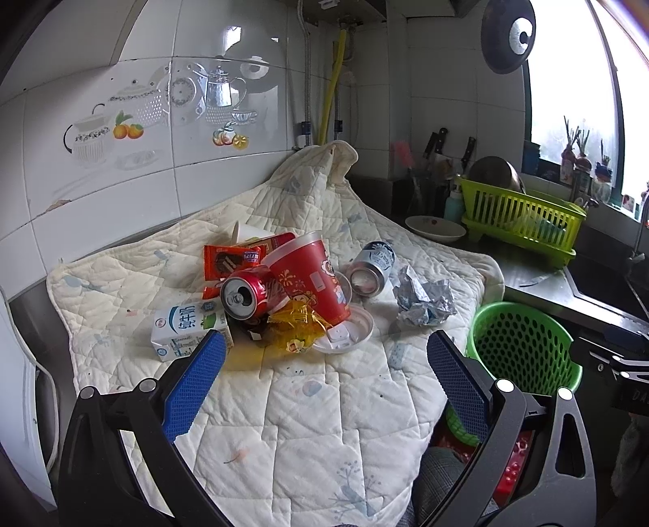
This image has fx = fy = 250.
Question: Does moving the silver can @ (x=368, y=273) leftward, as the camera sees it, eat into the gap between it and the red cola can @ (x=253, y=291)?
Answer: Yes.

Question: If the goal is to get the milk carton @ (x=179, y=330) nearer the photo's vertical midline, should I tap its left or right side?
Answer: Left.

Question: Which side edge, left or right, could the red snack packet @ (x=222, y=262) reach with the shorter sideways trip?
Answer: Left.

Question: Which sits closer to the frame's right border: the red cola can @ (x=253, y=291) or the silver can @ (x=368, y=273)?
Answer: The silver can.

